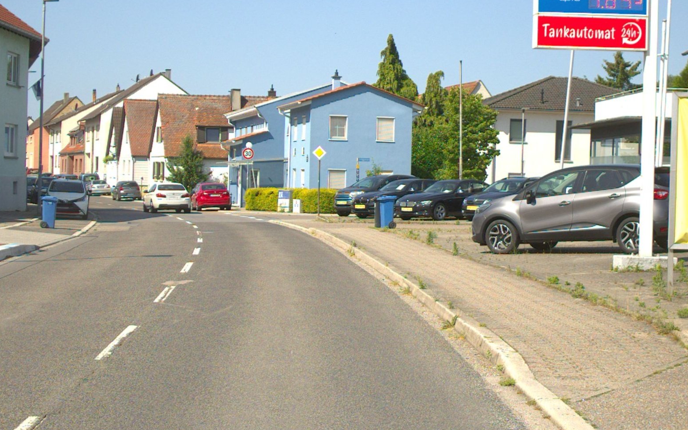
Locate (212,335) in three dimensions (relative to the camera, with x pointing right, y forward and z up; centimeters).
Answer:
(-126, 1449, -115)

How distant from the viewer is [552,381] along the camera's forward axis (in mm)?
11169

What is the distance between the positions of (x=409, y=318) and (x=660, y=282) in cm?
422

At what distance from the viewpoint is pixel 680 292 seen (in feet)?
55.1

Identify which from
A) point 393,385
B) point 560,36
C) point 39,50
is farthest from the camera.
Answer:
point 39,50

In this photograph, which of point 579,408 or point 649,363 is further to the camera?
point 649,363

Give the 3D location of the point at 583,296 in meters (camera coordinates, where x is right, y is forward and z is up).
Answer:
(2.79, 17.64, -0.94)

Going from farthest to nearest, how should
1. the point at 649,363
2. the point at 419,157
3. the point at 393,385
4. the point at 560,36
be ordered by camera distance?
the point at 419,157 > the point at 560,36 > the point at 649,363 > the point at 393,385

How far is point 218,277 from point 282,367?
10.9 meters

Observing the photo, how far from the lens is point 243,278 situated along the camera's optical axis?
22579 millimetres

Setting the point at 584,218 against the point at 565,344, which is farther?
the point at 584,218

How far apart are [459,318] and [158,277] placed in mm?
7690

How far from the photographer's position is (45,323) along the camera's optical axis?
15541 mm

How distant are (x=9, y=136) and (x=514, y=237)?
35.0 meters

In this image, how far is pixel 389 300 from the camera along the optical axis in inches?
734

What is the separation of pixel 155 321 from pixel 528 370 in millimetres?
5447

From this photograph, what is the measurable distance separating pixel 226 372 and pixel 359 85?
66892 millimetres

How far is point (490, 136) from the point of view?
2556 inches

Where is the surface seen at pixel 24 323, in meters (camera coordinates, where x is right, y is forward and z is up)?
(-3.26, 15.44, -1.10)

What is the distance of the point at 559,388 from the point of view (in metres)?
10.9

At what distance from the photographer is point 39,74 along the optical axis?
6266 centimetres

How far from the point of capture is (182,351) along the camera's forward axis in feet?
43.3

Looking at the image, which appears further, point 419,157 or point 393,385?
point 419,157
